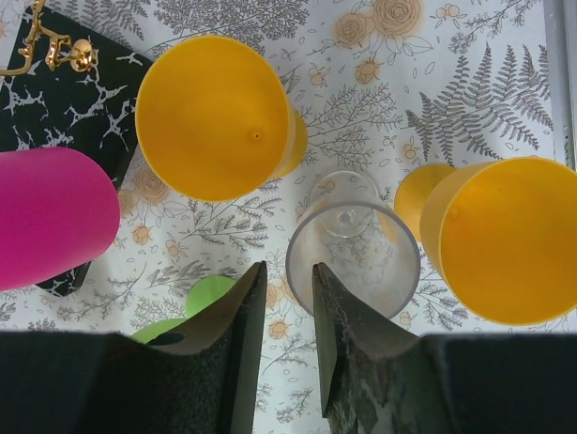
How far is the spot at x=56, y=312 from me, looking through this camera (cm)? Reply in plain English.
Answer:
About 41.1 cm from the camera.
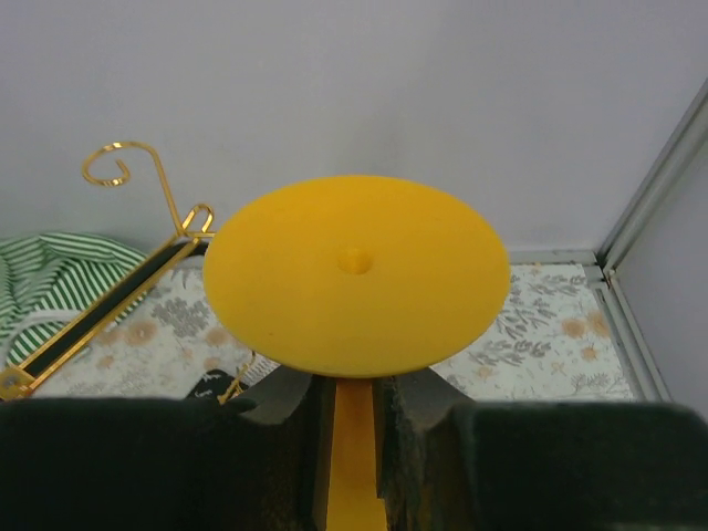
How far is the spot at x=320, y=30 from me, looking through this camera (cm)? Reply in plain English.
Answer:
About 40.6 cm from the camera.
